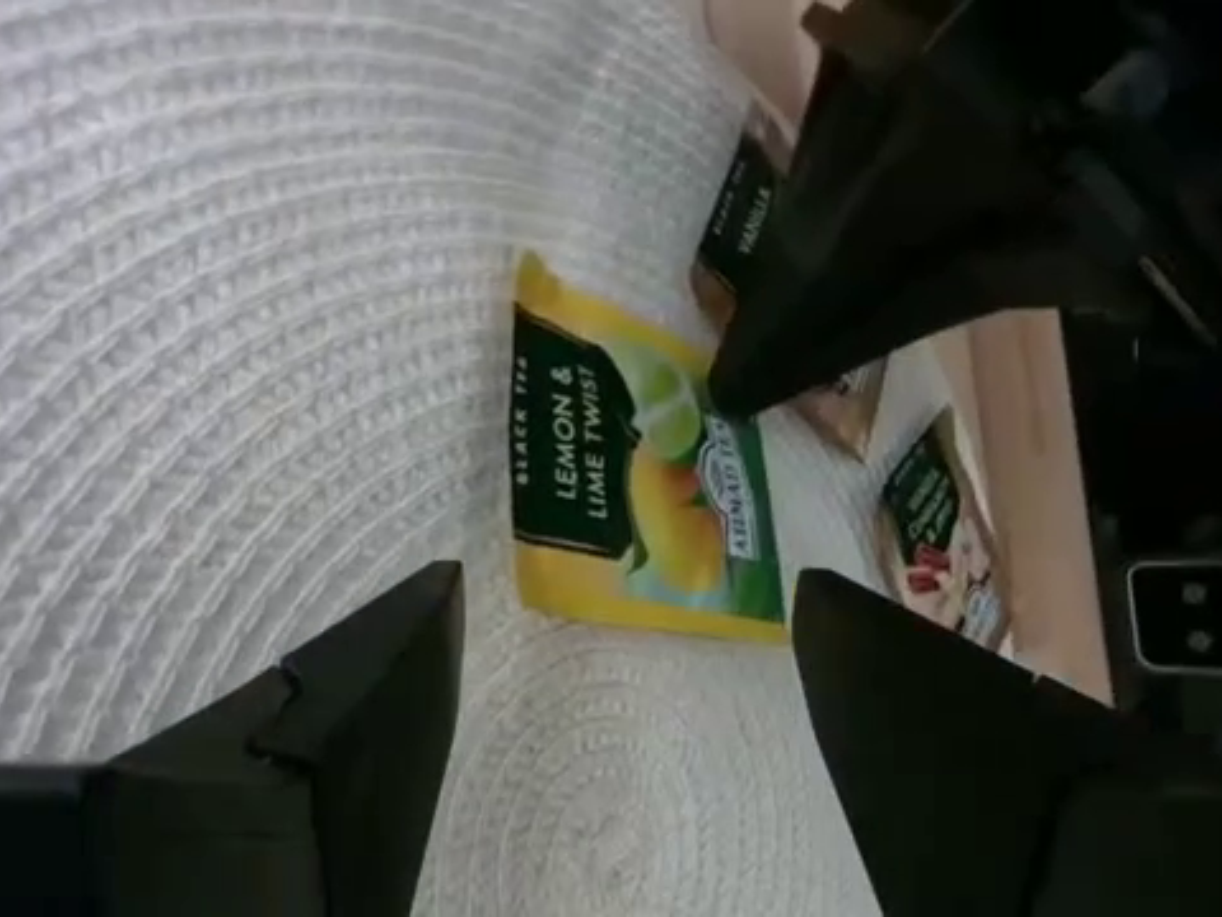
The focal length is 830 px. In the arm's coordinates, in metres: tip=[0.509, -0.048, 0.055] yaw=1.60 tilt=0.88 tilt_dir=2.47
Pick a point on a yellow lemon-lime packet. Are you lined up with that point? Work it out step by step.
Yellow lemon-lime packet: at (637, 472)
Going straight down, the gripper lands at: (474, 633)
Error right in the picture ≈ 0.033 m
Error up in the picture ≈ 0.033 m
Picture right, in the arm's axes = (cos(yaw), sin(yaw)) = (cos(1.60), sin(1.60)) = (-0.029, 1.000)
Picture up, in the arm's axes = (-sin(yaw), cos(yaw)) = (-1.000, -0.029)
Move = error right * picture right + error up * picture up = 0.033 * (-0.029, 1.000) + 0.033 * (-1.000, -0.029) = (-0.034, 0.032) m
Target = tip + move = (0.509, -0.048) + (-0.034, 0.032) = (0.475, -0.016) m
Length of the move = sqrt((-0.034)^2 + 0.032^2) = 0.047 m
Lined up (within 0.02 m)? 0.047 >= 0.02, so no
